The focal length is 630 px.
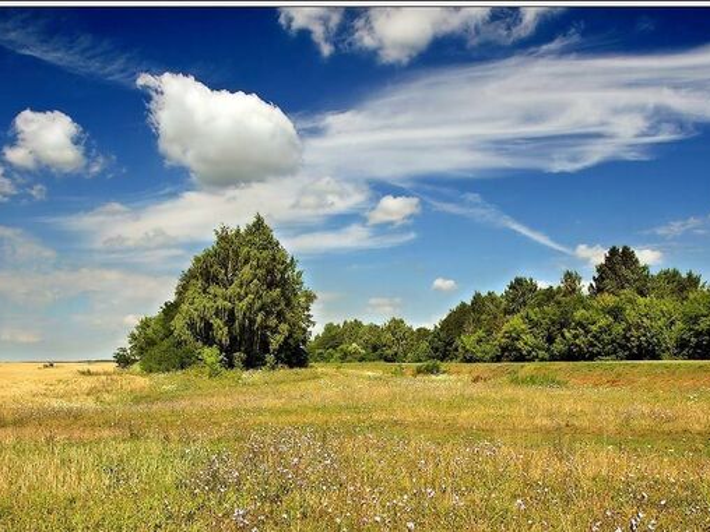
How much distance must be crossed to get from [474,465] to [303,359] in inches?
2579

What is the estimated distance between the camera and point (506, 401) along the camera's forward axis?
3250 centimetres

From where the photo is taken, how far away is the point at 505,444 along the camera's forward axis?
18.0 metres

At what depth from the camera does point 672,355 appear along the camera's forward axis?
69679 millimetres

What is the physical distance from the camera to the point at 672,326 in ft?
234

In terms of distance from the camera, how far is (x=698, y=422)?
22.8m

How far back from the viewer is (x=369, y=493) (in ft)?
35.6

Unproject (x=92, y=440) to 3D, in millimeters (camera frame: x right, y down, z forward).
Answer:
(-7847, 5244, 19290)

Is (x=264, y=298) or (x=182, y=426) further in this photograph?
(x=264, y=298)

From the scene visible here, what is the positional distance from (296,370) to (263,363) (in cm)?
809

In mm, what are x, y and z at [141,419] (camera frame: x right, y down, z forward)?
(-8730, 6314, 26275)

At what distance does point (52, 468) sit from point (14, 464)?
1735 mm

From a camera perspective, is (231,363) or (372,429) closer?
(372,429)

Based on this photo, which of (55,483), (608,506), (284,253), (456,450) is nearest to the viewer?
(608,506)

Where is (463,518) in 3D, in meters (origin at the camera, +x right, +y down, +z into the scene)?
(1.70, 3.96, 9.71)

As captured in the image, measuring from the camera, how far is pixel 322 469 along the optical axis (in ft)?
43.1

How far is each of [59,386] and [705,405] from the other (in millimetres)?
49406

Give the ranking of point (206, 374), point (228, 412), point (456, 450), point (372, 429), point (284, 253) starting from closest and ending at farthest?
point (456, 450) < point (372, 429) < point (228, 412) < point (206, 374) < point (284, 253)

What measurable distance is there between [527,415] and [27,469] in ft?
62.7

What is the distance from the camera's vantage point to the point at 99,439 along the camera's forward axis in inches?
770

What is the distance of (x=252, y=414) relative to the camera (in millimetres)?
28475

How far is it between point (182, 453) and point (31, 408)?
20.5 meters

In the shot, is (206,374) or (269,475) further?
(206,374)
